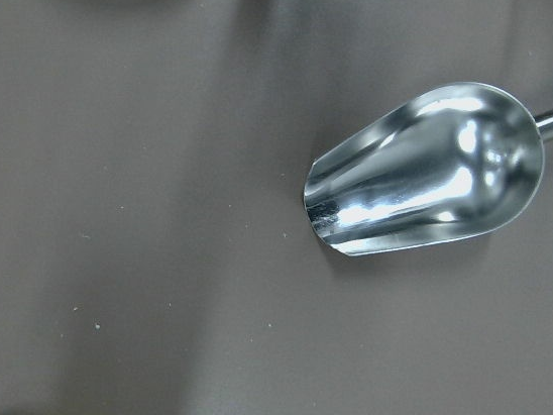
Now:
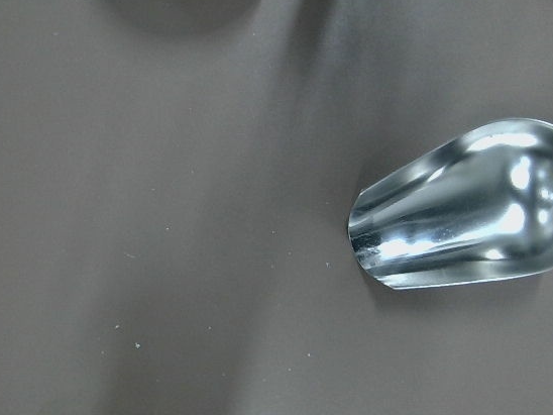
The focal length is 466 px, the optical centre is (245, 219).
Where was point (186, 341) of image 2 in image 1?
[146, 319]
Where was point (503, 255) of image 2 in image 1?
[453, 217]
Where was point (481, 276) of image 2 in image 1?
[433, 238]
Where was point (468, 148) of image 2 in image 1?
[418, 113]
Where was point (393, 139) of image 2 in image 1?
[345, 108]
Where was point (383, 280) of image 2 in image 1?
[339, 247]
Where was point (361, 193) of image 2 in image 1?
[315, 162]
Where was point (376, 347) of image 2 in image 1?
[335, 314]
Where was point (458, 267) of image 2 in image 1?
[410, 231]
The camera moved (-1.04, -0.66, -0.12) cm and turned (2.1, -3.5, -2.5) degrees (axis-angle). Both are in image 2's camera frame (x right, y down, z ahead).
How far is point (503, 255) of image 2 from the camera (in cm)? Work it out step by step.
In image 1: (453, 217)
Lens distortion: small
With the camera's turn undone = (453, 217) rotated by (-2.1, 3.5, 2.5) degrees = (488, 244)
Disparity in x = 488 - 503 = -15 px
Pixels from centre = 488 - 245 = 243 px
Depth = (focal length × move right - pixels from centre × move ahead) / disparity = (466 × (-1.04) - 243 × (-0.12)) / (-15) = (-484.64 - (-29.16)) / (-15) = -455.48 / (-15) = 30.4 cm
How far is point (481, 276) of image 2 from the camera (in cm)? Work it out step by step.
In image 1: (433, 238)
Lens distortion: small
With the camera's turn undone = (433, 238) rotated by (-2.1, 3.5, 2.5) degrees = (466, 265)
Disparity in x = 466 - 481 = -15 px
Pixels from centre = 466 - 245 = 221 px
Depth = (focal length × move right - pixels from centre × move ahead) / disparity = (466 × (-1.04) - 221 × (-0.12)) / (-15) = (-484.64 - (-26.52)) / (-15) = -458.12 / (-15) = 30.5 cm
